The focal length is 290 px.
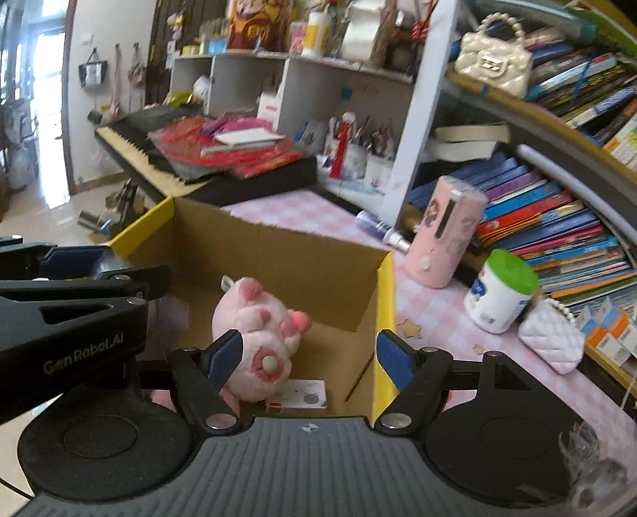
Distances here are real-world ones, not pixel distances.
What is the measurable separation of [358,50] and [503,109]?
0.287 m

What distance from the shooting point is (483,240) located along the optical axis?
1.601 feet

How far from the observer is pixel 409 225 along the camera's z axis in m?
0.533

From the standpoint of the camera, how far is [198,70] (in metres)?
1.073

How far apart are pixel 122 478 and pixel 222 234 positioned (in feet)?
0.905

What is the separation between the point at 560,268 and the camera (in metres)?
0.404

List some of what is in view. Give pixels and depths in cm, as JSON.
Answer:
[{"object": "spray bottle", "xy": [378, 231], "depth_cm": 51.6}, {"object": "white quilted purse", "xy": [552, 338], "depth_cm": 31.6}, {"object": "pink cylinder", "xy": [444, 235], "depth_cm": 39.1}, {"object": "green-lidded white jar", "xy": [500, 294], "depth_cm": 34.5}, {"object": "pink plush toy", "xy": [259, 330], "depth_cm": 23.4}, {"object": "small white card box", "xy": [299, 396], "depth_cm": 24.8}]

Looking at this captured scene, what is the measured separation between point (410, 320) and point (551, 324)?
0.235 meters

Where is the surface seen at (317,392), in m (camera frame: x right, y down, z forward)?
(0.009, 0.118, 0.256)

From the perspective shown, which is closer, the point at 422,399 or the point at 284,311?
the point at 422,399

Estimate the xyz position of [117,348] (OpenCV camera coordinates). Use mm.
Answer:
(-58, 26, 75)

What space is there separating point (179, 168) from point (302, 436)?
0.567m

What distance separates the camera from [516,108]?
338 mm

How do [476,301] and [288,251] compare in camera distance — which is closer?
[288,251]

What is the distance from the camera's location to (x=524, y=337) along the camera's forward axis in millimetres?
355

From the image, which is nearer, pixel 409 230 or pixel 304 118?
pixel 409 230

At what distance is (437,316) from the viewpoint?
390 millimetres

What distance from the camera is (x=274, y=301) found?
264 millimetres
